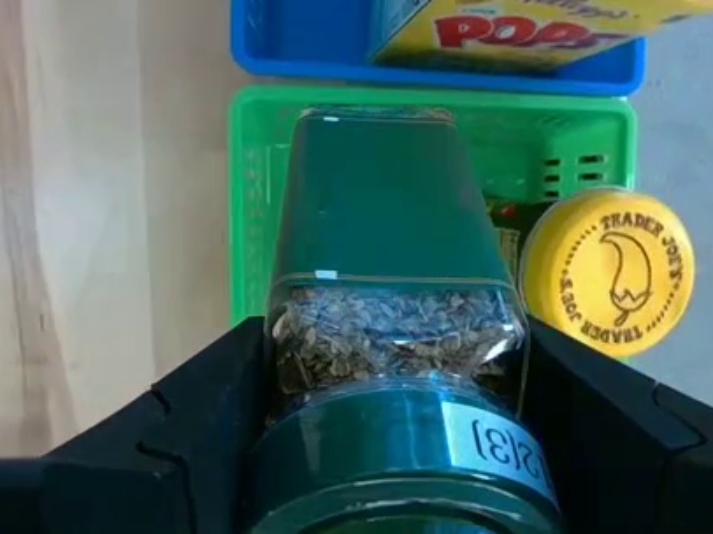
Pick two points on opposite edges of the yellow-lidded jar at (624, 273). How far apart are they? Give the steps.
True span ≈ 5.1 cm
Endpoints: (532, 228), (688, 305)
Apparent span = √((688 − 532)² + (305 − 228)²) = 174 px
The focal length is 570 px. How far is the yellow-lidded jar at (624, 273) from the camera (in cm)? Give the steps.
Depth = focal length × true span / apparent span = 570 × 5.1 / 174 = 16.7 cm
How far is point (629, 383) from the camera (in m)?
0.075
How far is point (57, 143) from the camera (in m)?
0.230
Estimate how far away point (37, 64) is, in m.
0.226
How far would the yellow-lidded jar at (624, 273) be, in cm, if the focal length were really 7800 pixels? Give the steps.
Depth = focal length × true span / apparent span = 7800 × 5.1 / 174 = 228.6 cm
